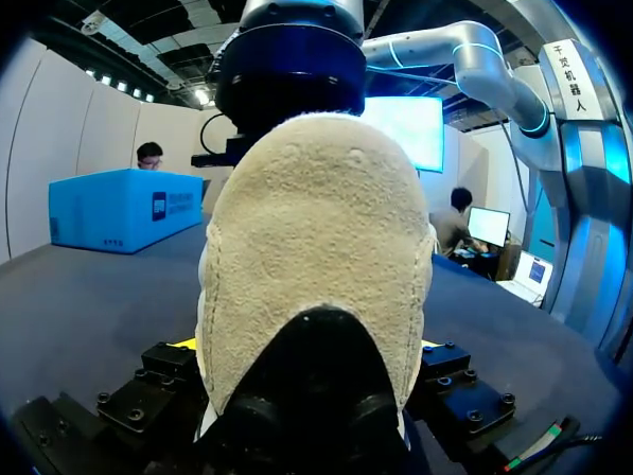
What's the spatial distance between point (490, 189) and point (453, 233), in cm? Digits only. 141.6
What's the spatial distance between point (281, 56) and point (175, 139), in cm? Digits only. 275.8
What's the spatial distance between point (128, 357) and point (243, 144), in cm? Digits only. 16.0
